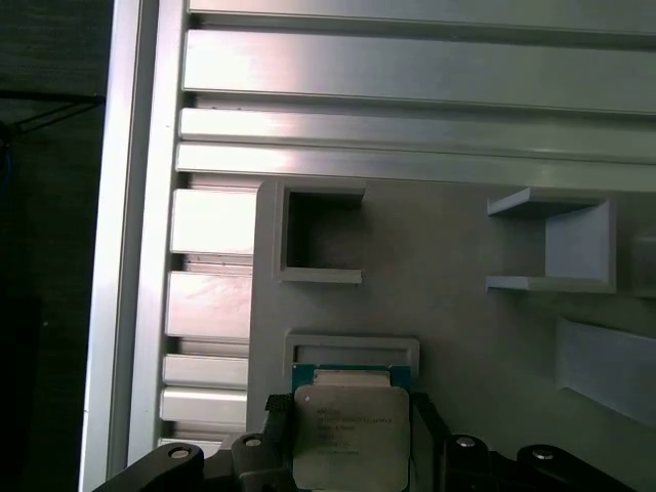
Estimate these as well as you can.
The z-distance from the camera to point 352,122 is 199 millimetres.
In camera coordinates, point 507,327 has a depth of 186 millimetres.
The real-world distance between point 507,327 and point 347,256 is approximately 80 millimetres.
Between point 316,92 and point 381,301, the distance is 106 millimetres.
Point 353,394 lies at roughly 147 millimetres from the camera.
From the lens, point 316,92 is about 199 millimetres away.
